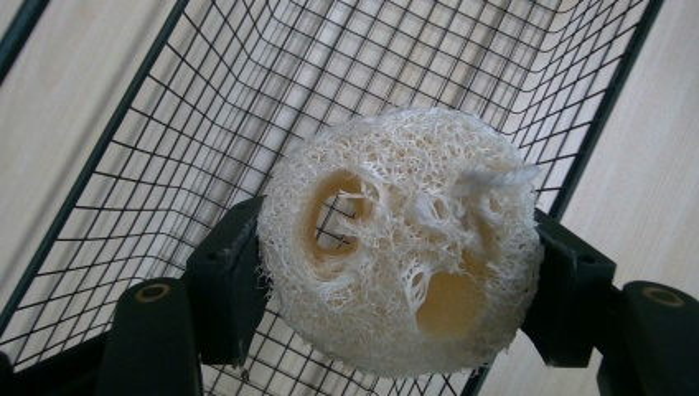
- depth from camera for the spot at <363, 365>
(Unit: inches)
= 3.1
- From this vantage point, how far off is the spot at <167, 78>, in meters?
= 0.195
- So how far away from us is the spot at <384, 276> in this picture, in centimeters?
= 7.3
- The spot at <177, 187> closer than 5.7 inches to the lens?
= no
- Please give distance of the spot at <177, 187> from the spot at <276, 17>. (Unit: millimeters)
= 107
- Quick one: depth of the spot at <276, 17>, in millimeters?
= 198
